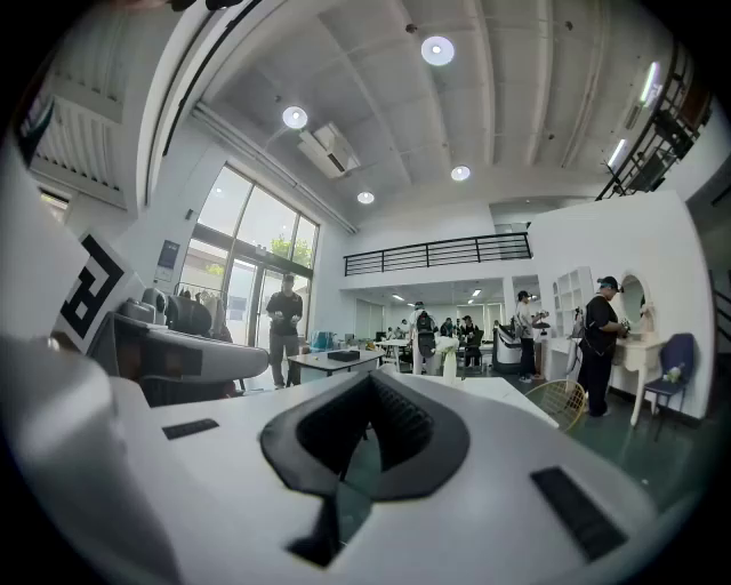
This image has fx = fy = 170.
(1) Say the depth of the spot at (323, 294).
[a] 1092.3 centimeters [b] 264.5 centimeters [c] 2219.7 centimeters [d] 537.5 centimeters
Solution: d
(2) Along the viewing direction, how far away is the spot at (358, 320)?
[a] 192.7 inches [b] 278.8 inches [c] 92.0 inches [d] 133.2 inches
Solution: b
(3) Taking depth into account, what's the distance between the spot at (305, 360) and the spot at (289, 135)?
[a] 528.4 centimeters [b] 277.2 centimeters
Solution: a
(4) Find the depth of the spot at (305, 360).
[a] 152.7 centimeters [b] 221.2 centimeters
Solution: a
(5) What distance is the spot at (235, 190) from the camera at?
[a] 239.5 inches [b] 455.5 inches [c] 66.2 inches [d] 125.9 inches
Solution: d
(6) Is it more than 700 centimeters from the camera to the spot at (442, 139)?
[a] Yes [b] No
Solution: b
